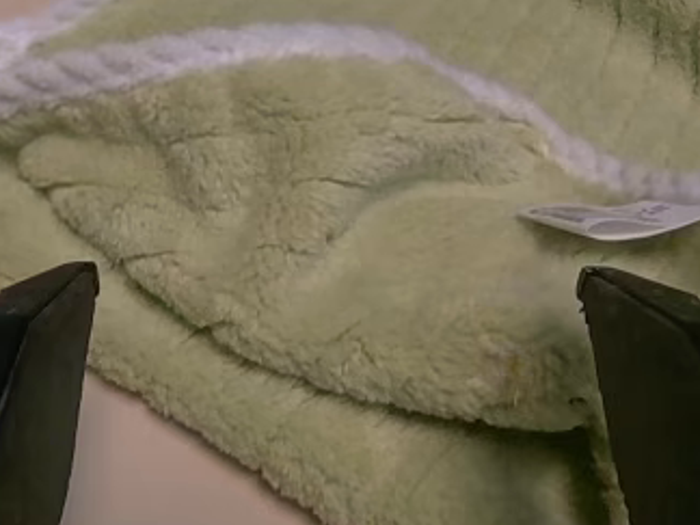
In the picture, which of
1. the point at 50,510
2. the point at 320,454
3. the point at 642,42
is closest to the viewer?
the point at 50,510

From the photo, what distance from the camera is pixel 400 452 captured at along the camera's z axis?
166 millimetres

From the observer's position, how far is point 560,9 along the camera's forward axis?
0.870ft

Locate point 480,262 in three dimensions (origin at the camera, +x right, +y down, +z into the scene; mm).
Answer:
(25, 0, 169)

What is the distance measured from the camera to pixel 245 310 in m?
0.169

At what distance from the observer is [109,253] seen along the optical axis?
179 millimetres

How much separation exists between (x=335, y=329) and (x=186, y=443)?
3.7 centimetres

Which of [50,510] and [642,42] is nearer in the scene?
[50,510]

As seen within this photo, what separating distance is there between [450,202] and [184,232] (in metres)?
0.056

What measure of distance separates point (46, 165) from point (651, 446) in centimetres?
13.5

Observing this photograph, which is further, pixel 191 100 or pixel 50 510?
pixel 191 100

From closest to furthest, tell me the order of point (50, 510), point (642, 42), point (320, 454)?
point (50, 510) < point (320, 454) < point (642, 42)

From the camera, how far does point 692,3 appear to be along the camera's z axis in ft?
0.811

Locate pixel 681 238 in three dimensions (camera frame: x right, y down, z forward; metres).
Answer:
(0.062, -0.005, 0.169)

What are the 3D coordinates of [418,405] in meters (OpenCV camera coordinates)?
(0.012, 0.026, 0.162)

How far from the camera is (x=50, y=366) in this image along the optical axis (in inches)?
3.81

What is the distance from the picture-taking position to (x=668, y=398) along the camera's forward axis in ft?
0.333

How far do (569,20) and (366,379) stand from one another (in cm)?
14.9

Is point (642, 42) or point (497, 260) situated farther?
point (642, 42)

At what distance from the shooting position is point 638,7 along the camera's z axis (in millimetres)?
257

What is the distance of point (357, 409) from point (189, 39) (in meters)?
0.083

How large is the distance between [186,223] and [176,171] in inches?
0.44

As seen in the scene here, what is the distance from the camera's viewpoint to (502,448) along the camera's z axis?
16.2 cm
